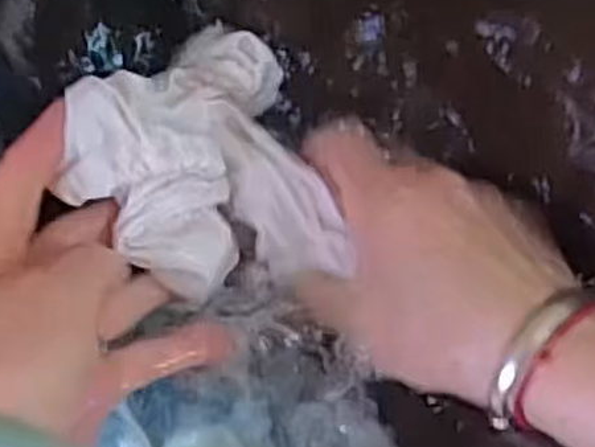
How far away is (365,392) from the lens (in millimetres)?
393

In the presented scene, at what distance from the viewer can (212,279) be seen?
14.59 inches

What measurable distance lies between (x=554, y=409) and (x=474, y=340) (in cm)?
3.3

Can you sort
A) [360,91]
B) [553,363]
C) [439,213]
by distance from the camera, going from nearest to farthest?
[553,363] → [439,213] → [360,91]

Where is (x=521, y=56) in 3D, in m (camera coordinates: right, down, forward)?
(0.077, -0.058, 0.350)

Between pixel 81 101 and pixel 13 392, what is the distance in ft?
0.401

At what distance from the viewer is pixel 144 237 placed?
0.366 meters

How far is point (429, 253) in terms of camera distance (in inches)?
13.32

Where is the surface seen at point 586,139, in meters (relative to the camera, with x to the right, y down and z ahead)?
(0.098, -0.028, 0.343)

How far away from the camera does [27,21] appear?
382mm

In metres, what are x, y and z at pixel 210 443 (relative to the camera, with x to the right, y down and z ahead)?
(-0.033, 0.084, 0.372)

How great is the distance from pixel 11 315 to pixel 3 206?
0.061 meters

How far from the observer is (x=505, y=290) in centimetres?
33.3

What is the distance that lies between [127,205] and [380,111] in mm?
106

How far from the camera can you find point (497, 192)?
37.6cm

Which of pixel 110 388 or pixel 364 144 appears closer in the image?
pixel 110 388

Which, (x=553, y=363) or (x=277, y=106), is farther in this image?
(x=277, y=106)

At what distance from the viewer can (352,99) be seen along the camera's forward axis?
39.2 centimetres

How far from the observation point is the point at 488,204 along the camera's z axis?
0.369 metres

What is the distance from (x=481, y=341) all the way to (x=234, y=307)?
0.302ft

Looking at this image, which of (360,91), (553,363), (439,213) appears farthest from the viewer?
(360,91)

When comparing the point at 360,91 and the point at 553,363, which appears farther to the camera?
the point at 360,91

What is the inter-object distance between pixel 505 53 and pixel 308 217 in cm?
9.5
